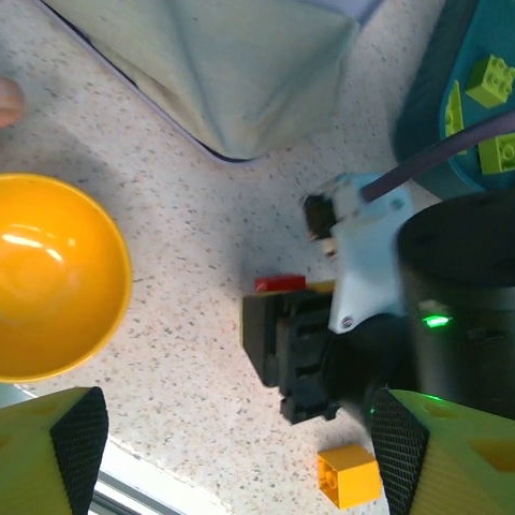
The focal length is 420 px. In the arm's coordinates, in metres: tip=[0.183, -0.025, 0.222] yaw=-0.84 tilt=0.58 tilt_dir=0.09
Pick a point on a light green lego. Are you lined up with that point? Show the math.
Light green lego: pixel (493, 77)
Spot straight below the gripper: (131, 300)
Gap right in the picture: about 0.308 m
Gap up in the picture: about 0.188 m
Picture right, in the arm's axes = (cos(yaw), sin(yaw)) = (cos(-0.84), sin(-0.84)) = (0.667, -0.745)
Picture up, in the arm's axes = (-sin(yaw), cos(yaw)) = (0.745, 0.667)
Move = gap right * picture right + gap up * picture up = 0.308 * (0.667, -0.745) + 0.188 * (0.745, 0.667) = (0.345, -0.104) m
Goal = tip + move = (0.183, -0.025) + (0.345, -0.104) = (0.528, -0.129) m
Distance to move = sqrt(0.345^2 + (-0.104)^2) = 0.360 m
Lined up (within 0.02 m)? 0.360 >= 0.02, so no
